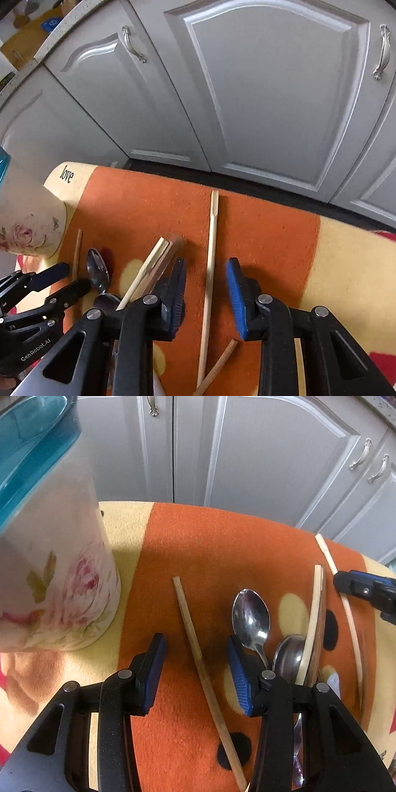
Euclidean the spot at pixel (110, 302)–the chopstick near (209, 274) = 3.4 inches
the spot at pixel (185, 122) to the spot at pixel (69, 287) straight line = 19.1 inches
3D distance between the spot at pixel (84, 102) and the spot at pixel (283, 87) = 25.9 inches
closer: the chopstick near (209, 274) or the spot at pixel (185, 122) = The chopstick near (209, 274)
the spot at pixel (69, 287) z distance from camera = 5.0 inches
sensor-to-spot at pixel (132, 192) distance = 7.3 inches
